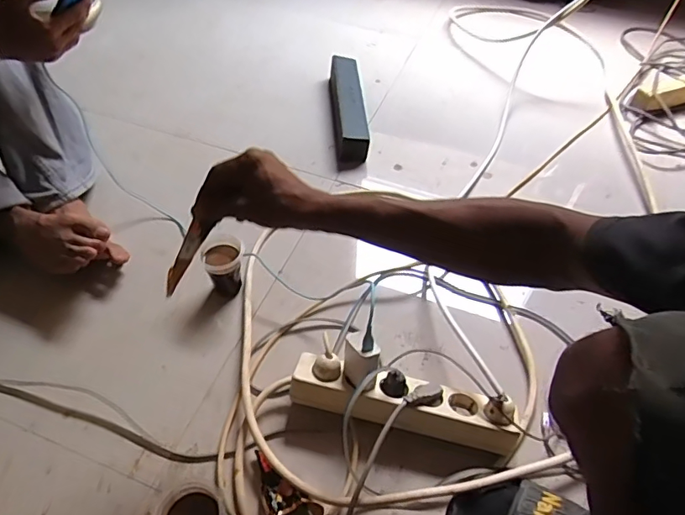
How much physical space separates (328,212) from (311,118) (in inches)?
26.61

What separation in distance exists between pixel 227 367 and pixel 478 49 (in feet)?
3.34

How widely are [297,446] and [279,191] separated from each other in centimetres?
34.6

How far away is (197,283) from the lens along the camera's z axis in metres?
0.79

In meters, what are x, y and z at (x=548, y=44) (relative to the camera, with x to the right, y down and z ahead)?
(0.575, -0.595, 1.397)

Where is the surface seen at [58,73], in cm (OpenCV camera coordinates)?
(-67.7, -43.8, 119.2)

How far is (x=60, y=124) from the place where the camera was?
0.85m

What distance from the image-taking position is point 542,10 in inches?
57.29

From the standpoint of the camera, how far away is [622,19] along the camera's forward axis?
1.45 metres

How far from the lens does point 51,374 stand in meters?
0.68

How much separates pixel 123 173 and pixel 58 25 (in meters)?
0.41

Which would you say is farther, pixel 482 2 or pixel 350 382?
pixel 482 2

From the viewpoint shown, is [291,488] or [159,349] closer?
[291,488]

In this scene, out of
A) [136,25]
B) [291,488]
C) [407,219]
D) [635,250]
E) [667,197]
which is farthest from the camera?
[136,25]

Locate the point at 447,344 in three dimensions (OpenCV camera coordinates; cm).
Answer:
(15.8, 13.1, 75.0)

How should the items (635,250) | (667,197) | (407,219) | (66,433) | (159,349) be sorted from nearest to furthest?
(635,250) → (407,219) → (66,433) → (159,349) → (667,197)

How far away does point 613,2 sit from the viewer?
1.47 metres

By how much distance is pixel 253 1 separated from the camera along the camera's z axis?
4.375ft

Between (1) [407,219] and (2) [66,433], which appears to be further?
(2) [66,433]

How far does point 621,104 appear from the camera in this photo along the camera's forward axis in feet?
3.80

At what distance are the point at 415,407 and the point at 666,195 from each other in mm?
749

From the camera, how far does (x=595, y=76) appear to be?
146.5cm

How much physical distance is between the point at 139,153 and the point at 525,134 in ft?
2.83
